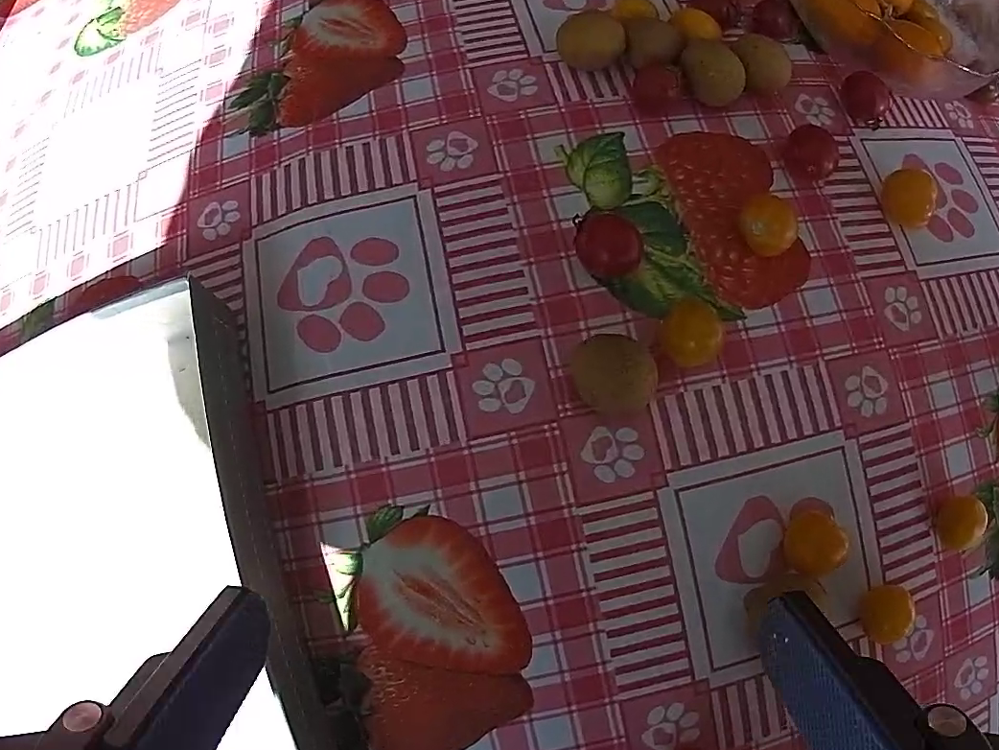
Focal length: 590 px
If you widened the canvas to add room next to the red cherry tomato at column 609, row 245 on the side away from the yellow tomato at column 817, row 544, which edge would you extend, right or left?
left
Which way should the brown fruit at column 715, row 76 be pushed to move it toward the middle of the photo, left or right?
left
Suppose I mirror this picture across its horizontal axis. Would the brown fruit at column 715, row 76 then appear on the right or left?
right
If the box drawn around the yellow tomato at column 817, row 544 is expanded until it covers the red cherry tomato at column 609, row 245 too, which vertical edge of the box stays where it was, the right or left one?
right
